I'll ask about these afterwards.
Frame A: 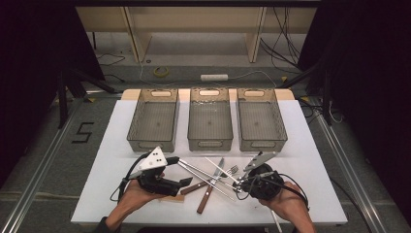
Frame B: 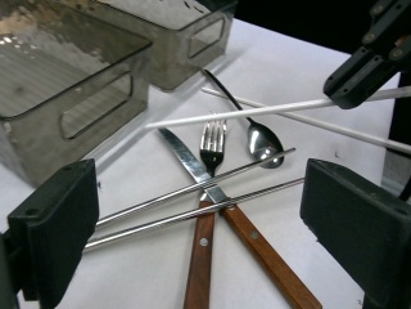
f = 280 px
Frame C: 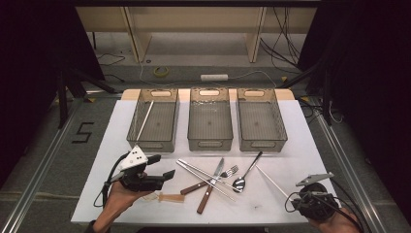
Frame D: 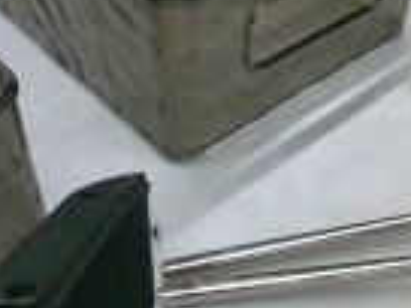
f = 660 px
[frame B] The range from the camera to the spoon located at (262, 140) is 28.9 cm.
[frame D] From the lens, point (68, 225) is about 8.6 cm away.
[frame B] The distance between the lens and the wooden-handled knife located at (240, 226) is 21.5 cm.
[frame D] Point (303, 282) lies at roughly 22.4 cm from the camera.
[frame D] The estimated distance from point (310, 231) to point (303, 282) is 2.5 cm.
